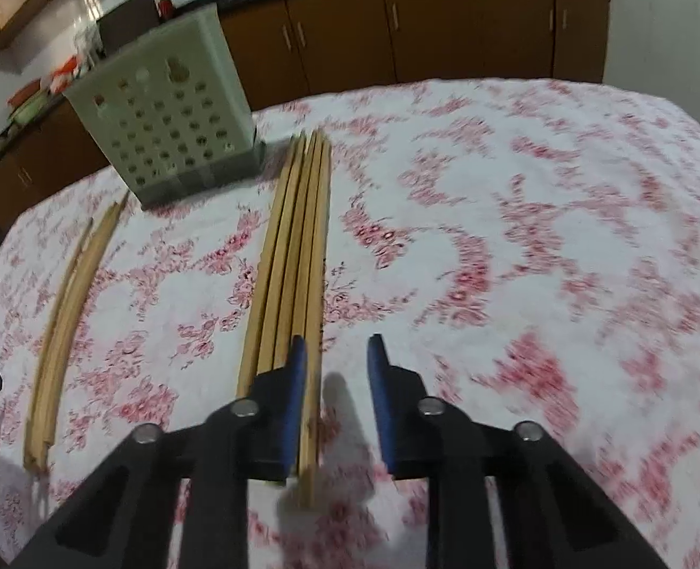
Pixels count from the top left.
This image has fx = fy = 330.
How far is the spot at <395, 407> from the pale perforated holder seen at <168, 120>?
24.7 cm
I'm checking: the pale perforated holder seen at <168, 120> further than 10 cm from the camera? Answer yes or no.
yes
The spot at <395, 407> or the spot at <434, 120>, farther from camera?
the spot at <434, 120>
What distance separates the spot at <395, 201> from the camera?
21.2 cm
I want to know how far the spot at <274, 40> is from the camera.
102.8 cm
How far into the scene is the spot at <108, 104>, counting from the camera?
17.0 cm
